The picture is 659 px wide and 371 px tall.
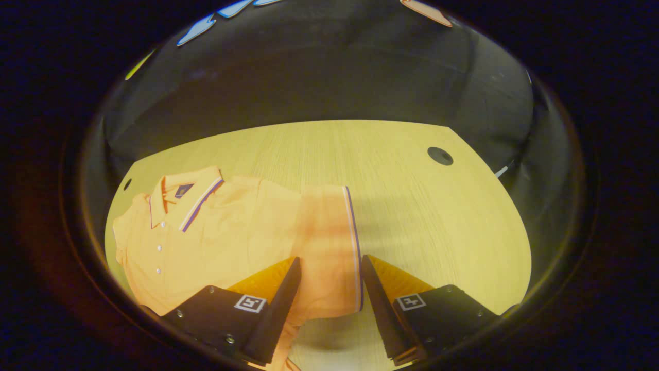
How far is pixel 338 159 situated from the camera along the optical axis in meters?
0.24

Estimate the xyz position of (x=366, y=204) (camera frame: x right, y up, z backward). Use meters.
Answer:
(0.041, -0.019, -0.185)

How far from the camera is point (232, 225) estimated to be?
163 mm

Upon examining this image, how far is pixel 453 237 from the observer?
0.15 m

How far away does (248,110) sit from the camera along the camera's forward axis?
10.92 inches

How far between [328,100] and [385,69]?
0.453 feet

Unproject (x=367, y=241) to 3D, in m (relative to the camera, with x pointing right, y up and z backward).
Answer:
(0.037, -0.059, -0.154)

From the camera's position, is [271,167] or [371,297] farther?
[271,167]

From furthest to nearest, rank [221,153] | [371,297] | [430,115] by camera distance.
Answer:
[430,115]
[221,153]
[371,297]

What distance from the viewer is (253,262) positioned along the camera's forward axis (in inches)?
5.39

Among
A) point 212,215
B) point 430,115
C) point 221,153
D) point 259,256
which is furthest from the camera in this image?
point 430,115

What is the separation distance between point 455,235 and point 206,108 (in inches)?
20.17

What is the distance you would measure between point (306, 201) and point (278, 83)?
25.8 centimetres

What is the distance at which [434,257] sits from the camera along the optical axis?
13.5cm

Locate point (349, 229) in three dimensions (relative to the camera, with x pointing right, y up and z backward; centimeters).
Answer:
(1.9, -4.5, -16.2)

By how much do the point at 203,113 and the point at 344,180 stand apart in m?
0.36

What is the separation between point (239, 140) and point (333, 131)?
19.4 centimetres

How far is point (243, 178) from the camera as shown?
216 mm

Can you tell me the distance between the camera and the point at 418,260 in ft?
0.44

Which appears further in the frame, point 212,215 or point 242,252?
point 212,215

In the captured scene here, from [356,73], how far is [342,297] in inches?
14.65

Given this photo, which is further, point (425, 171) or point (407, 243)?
point (425, 171)

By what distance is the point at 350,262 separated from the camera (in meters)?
0.14
